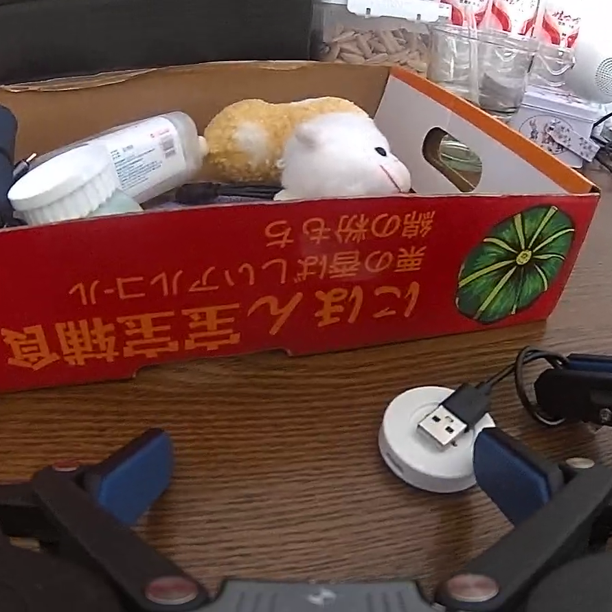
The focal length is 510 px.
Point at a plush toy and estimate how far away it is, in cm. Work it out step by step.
Pixel: (334, 156)
Endpoints: (282, 157), (391, 152)
Size in pixels = √((391 - 282)² + (157 - 152)²) = 109 px
Actual size ≈ 5.3 cm
Depth = focal length · actual size / size in pixels = 510 · 5.3 / 109 = 24.8 cm
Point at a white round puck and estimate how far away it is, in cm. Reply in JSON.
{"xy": [414, 457], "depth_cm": 15.6}
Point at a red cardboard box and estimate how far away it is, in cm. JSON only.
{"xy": [101, 299], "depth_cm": 15.3}
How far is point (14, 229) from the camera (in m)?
0.128
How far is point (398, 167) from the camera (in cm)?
24.4
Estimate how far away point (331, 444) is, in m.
0.171
